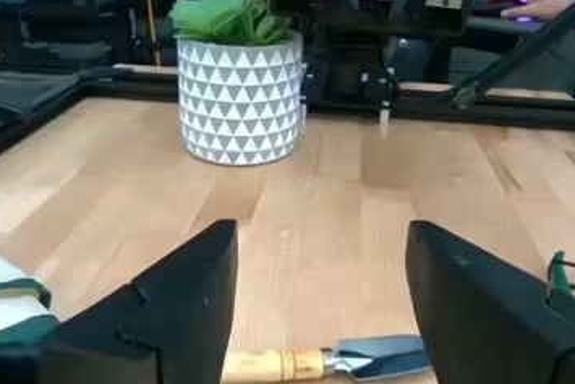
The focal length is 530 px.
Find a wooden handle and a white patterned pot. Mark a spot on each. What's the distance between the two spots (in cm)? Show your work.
Wooden handle: pixel (251, 365), depth: about 29.0 cm
White patterned pot: pixel (237, 80), depth: about 51.6 cm
Difference across the image: about 19.0 cm
Depth difference = 51.6 - 29.0 = 22.6 cm
Straight-line distance = sqrt(difference across the image^2 + depth difference^2) = sqrt(19.0^2 + 22.6^2) = 29.5 cm
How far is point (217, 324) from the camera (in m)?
0.088
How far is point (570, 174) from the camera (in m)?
0.567
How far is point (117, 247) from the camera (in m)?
0.413
